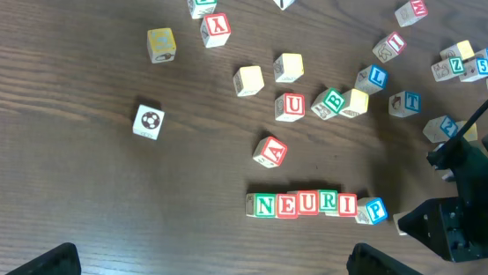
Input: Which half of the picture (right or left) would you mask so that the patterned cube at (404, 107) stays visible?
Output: left
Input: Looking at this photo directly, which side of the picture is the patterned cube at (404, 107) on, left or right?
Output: right
